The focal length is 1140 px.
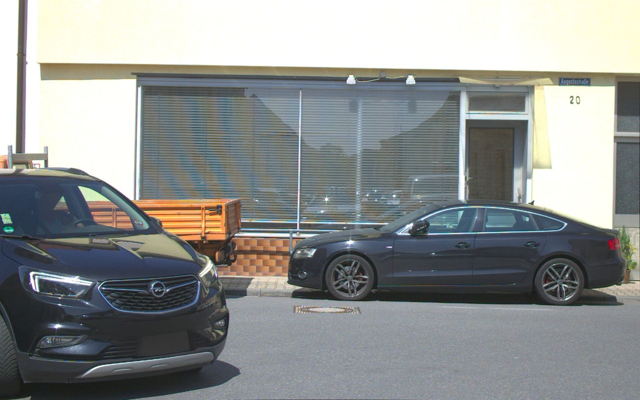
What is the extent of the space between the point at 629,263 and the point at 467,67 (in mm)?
4367

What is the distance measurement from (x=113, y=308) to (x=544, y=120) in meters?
11.7

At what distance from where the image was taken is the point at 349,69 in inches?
714

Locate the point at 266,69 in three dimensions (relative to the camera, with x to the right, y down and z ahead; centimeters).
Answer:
(-82, -200, 1815)

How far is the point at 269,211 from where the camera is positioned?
22242 millimetres

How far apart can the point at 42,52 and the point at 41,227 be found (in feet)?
30.2

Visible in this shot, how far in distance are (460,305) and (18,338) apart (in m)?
8.03

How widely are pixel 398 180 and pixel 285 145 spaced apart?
2.31 metres

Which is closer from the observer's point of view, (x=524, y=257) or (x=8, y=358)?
(x=8, y=358)

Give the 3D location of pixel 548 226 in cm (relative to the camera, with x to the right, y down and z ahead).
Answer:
(313, 41, 1551)

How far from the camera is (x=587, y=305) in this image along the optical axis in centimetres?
1551

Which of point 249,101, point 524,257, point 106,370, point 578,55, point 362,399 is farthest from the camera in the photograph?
point 249,101

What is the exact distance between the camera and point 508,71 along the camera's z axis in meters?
18.0

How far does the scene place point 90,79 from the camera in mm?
18262

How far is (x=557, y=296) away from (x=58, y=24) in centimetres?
881

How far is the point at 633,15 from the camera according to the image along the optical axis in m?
17.9

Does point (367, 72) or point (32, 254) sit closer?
point (32, 254)

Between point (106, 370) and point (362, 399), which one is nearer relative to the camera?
point (106, 370)

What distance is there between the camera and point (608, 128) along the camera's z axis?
59.1 ft

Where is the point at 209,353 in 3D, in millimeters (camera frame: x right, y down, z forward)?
(-759, 1102, 8035)

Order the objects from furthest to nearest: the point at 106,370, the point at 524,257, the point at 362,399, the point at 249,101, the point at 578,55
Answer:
1. the point at 249,101
2. the point at 578,55
3. the point at 524,257
4. the point at 362,399
5. the point at 106,370

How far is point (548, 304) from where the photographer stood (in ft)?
51.1

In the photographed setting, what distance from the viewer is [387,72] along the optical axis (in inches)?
712
